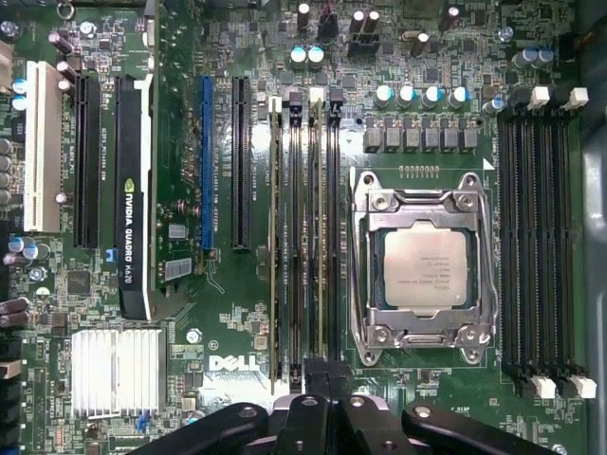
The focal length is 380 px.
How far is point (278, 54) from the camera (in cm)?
20.4
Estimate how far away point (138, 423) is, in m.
0.194
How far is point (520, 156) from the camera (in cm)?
20.2
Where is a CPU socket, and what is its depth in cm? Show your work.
Pixel: (422, 286)
Edges: (421, 189), (424, 347)
Size in pixels = √((424 - 421)² + (347 - 189)²) = 158 px
Physical size ≈ 8.2 cm
Distance from the camera = focal length × physical size / size in pixels = 380 × 8.2 / 158 = 19.7 cm
